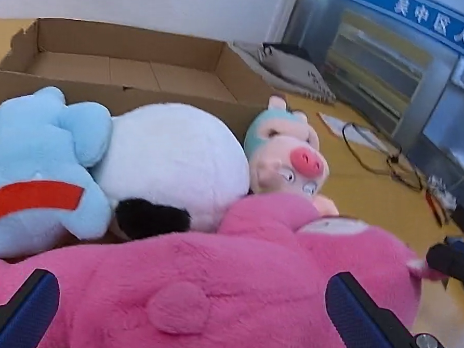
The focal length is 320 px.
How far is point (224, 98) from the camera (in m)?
0.635
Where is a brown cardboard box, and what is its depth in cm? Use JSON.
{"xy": [118, 67], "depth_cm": 62.0}
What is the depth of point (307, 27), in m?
1.102
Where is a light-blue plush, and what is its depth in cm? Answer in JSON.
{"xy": [23, 187], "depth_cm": 19.7}
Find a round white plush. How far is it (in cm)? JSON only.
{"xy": [170, 154], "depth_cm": 24.1}
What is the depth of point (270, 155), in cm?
33.9
